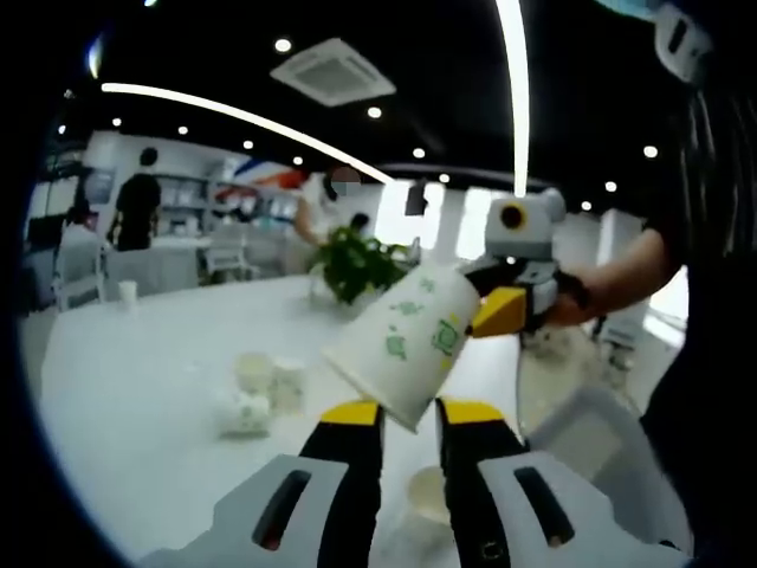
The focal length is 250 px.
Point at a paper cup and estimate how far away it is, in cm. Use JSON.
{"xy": [398, 352], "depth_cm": 10.9}
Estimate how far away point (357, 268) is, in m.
0.776
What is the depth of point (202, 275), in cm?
206.8
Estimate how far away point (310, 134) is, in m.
3.642
